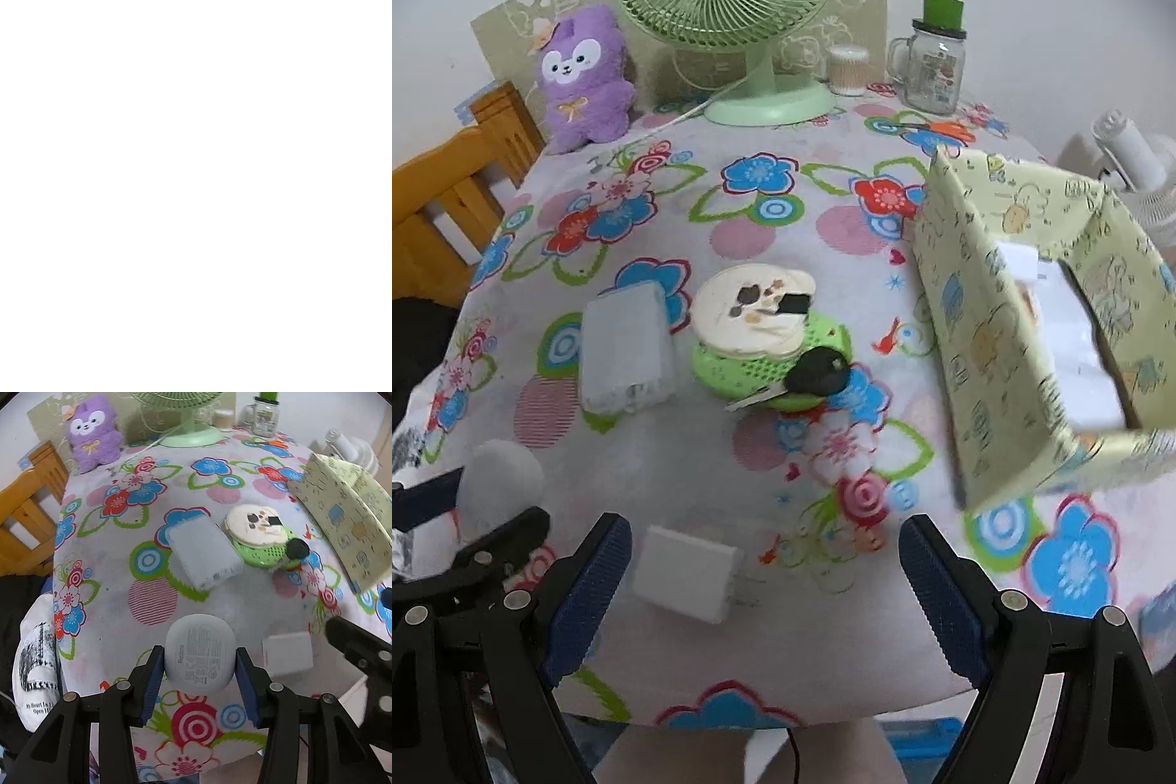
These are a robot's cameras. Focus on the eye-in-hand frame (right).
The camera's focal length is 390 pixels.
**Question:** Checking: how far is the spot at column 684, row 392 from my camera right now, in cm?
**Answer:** It's 24.0 cm away.

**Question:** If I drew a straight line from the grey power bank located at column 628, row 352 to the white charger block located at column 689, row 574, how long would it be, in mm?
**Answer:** The distance is about 131 mm.

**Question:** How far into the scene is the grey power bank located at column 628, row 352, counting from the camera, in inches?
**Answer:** 8.6 in.

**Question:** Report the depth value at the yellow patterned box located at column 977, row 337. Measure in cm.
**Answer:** I'd estimate 17.4 cm.

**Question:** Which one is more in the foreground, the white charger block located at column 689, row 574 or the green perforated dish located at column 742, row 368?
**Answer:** Pretty sure it's the white charger block.

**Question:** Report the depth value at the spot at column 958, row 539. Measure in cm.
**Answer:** The depth is 19.0 cm.

